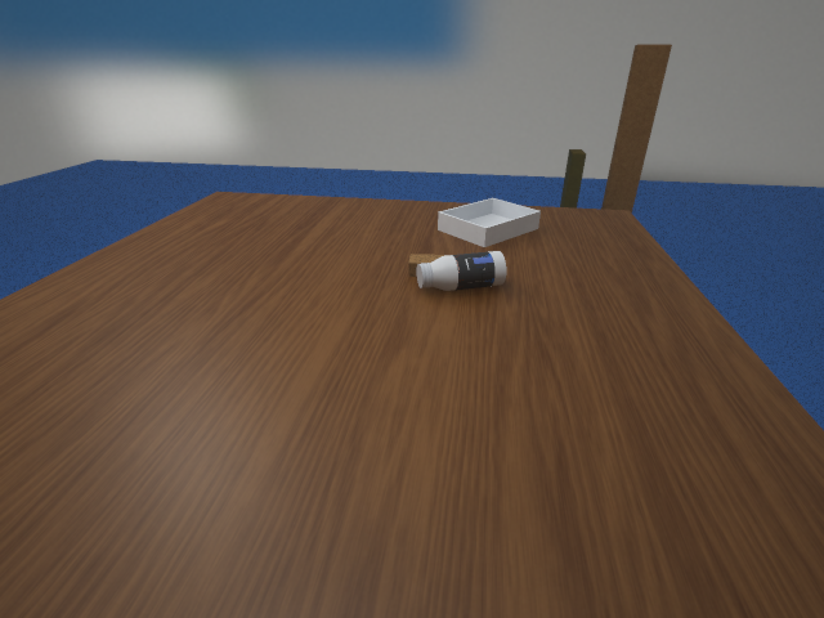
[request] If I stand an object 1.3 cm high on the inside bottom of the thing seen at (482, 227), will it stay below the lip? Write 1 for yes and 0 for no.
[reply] 1
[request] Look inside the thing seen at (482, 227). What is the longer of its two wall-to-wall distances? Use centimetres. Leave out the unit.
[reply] 13.0
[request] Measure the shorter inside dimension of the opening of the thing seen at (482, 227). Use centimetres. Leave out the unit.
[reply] 9.8
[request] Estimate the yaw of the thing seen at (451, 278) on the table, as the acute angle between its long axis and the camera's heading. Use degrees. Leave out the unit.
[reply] 76
